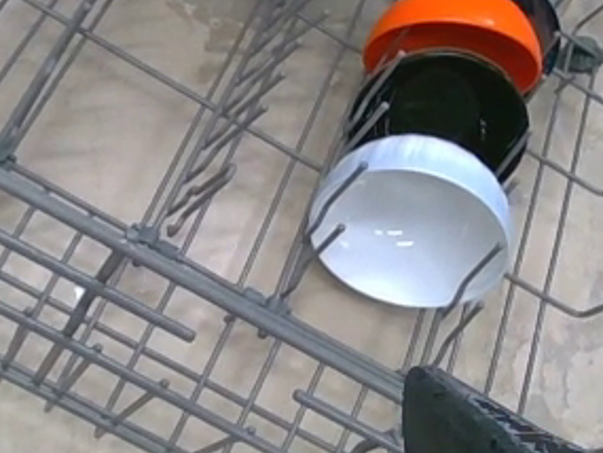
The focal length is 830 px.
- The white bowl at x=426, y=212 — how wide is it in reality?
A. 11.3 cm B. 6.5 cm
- A.
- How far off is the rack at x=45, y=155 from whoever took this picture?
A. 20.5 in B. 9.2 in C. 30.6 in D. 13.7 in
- A.
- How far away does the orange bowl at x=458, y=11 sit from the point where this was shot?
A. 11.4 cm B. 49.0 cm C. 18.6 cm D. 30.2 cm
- B.
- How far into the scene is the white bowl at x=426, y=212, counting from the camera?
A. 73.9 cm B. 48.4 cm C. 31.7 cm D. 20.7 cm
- B.
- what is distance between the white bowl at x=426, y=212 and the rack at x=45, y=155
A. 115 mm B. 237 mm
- B.
